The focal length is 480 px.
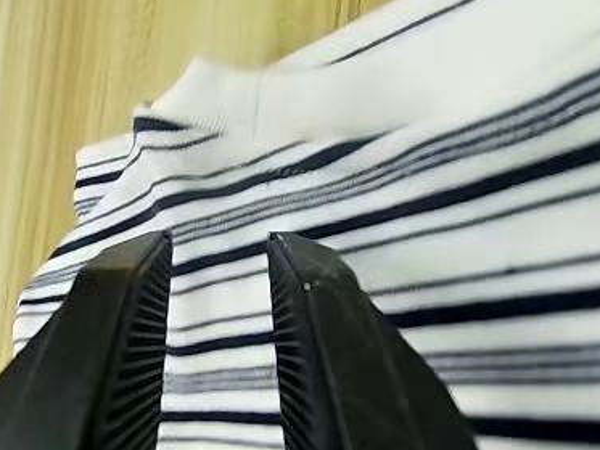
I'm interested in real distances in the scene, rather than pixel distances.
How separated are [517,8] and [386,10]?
0.094ft

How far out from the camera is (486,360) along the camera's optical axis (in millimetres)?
87

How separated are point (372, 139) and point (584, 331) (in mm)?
52

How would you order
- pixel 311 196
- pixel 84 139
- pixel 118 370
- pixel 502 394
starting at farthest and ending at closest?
pixel 84 139 → pixel 311 196 → pixel 502 394 → pixel 118 370

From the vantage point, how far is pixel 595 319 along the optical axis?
7.9cm

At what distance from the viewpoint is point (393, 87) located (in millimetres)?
107

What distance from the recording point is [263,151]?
0.129 m

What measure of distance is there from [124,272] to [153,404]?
22 mm

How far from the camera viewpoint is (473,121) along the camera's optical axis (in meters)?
0.095

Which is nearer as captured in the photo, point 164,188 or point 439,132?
point 439,132

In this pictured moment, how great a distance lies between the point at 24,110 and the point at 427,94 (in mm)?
228

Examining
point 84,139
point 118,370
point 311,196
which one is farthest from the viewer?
point 84,139

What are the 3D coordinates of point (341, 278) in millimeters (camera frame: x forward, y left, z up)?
(76, -6, -8)

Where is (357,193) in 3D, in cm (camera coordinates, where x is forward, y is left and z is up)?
(10.9, -1.2, 0.7)

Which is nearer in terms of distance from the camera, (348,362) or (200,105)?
(348,362)

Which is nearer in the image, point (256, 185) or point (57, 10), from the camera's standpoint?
point (256, 185)

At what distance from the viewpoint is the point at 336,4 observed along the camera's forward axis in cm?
12.1

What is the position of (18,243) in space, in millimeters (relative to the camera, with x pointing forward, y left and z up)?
(228, 141, -9)

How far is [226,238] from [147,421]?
0.219 ft

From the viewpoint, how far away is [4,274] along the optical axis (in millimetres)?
236

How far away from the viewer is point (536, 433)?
8.1cm

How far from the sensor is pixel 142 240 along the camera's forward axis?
0.089 metres
